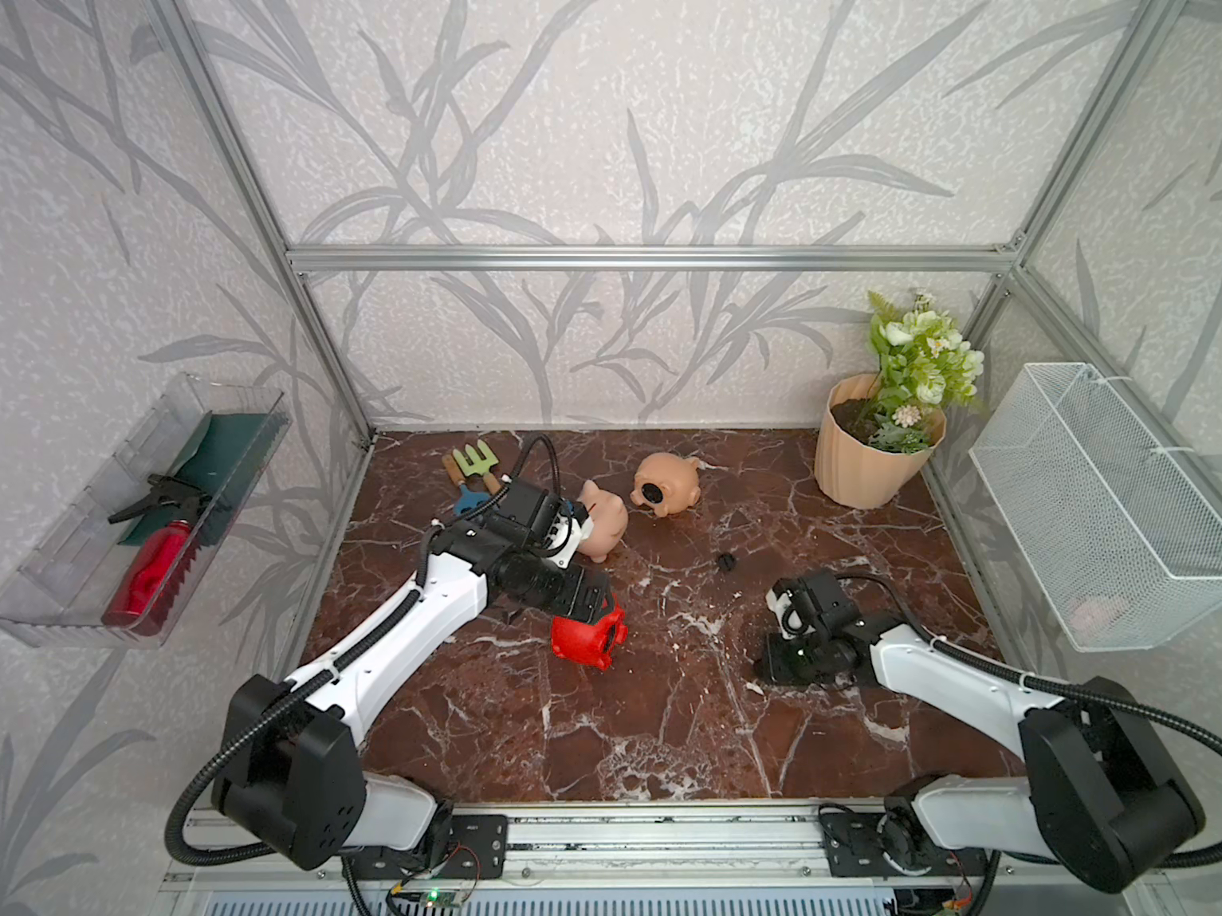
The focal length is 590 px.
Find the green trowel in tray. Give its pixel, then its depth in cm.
(217, 461), 75.7 cm
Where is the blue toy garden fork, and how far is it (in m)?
(476, 504), 1.089 m
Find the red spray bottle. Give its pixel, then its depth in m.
(147, 590), 0.580 m
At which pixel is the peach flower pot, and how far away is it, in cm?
(848, 468), 99.5 cm
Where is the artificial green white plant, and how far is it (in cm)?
(928, 366), 88.8 cm
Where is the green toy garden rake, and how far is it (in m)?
(485, 461), 1.158 m
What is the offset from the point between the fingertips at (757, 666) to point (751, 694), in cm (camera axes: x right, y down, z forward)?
-1.3, 3.9, -1.3
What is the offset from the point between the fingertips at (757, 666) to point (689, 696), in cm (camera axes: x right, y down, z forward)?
-10.6, 4.0, -1.7
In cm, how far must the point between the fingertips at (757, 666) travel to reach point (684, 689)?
11.8
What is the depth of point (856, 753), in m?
0.829
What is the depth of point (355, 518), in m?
1.091
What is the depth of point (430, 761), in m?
0.817
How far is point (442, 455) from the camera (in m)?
1.186
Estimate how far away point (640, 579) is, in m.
1.010
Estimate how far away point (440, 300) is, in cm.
104.2
